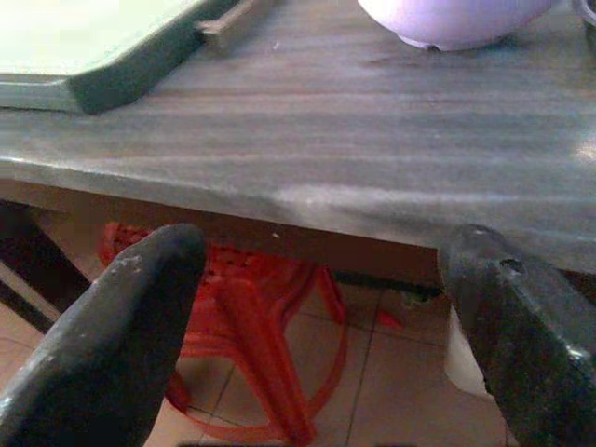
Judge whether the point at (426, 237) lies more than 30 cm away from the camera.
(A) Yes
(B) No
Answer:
B
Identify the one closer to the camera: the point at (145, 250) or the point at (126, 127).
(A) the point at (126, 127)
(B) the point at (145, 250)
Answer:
B
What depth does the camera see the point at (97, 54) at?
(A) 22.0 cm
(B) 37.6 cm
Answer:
A
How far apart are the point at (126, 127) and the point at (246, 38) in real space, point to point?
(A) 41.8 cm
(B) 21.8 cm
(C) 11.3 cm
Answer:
C
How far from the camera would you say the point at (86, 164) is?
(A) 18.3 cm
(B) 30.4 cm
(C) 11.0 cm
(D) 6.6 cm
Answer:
A
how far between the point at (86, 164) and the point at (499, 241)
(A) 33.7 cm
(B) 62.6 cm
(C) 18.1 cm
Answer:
C
